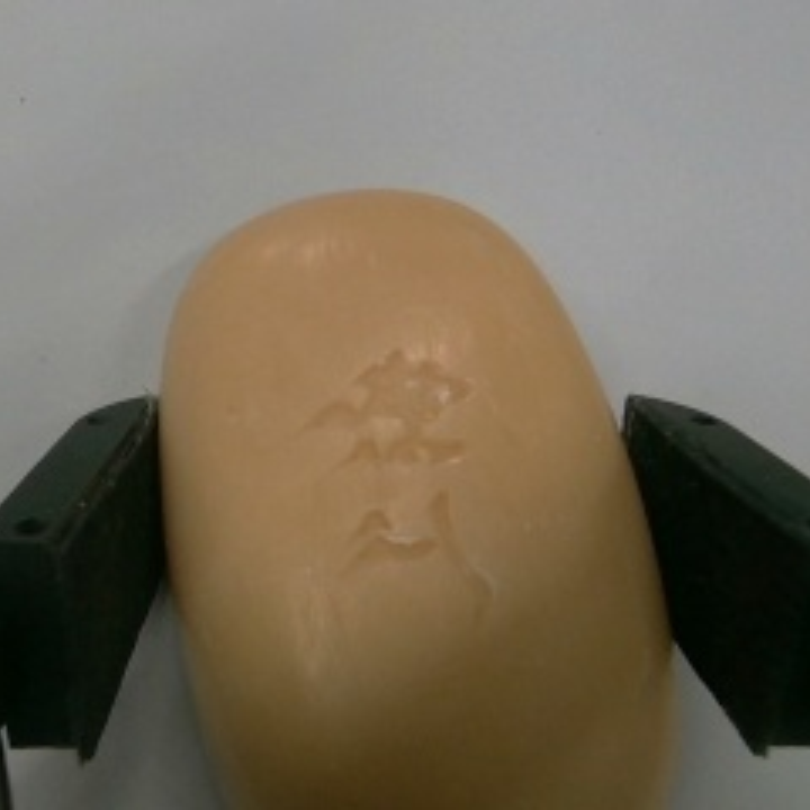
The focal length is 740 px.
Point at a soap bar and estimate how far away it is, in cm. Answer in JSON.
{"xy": [413, 575], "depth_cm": 7.0}
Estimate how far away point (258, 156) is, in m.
0.13
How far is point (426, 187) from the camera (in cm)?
12.6
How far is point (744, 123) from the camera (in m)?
0.13
